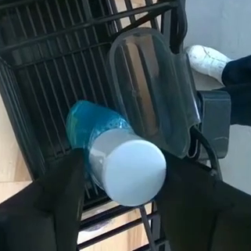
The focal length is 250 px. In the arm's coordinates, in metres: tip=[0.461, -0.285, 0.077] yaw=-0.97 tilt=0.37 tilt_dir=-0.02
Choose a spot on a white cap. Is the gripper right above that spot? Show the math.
White cap: pixel (127, 172)
Spot straight below the gripper: (119, 156)
Offset right in the picture ≈ -0.007 m (measured in the arm's xy plane; from this camera angle, the point appears right of the landing spot)
Offset up in the picture ≈ 0.001 m
Picture right, in the arm's axes = (cos(yaw), sin(yaw)) = (cos(-0.97), sin(-0.97)) = (0.565, -0.825)
Picture up, in the arm's axes = (-sin(yaw), cos(yaw)) = (0.825, 0.565)
Move = offset right * picture right + offset up * picture up = -0.007 * (0.565, -0.825) + 0.001 * (0.825, 0.565) = (-0.003, 0.006) m
Target = tip + move = (0.461, -0.285) + (-0.003, 0.006) = (0.458, -0.279) m
Distance to move = sqrt((-0.003)^2 + 0.006^2) = 0.007 m
Lined up (within 0.02 m)? 0.007 < 0.02, so yes
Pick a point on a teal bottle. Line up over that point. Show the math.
Teal bottle: pixel (83, 122)
Spot straight below the gripper: (119, 156)
Offset right in the picture ≈ -0.013 m
Offset up in the picture ≈ 0.014 m
Picture right, in the arm's axes = (cos(yaw), sin(yaw)) = (cos(-0.97), sin(-0.97)) = (0.565, -0.825)
Picture up, in the arm's axes = (-sin(yaw), cos(yaw)) = (0.825, 0.565)
Move = offset right * picture right + offset up * picture up = -0.013 * (0.565, -0.825) + 0.014 * (0.825, 0.565) = (0.004, 0.019) m
Target = tip + move = (0.461, -0.285) + (0.004, 0.019) = (0.465, -0.266) m
Distance to move = sqrt(0.004^2 + 0.019^2) = 0.019 m
Lined up already (within 0.02 m)? 0.019 < 0.02, so yes
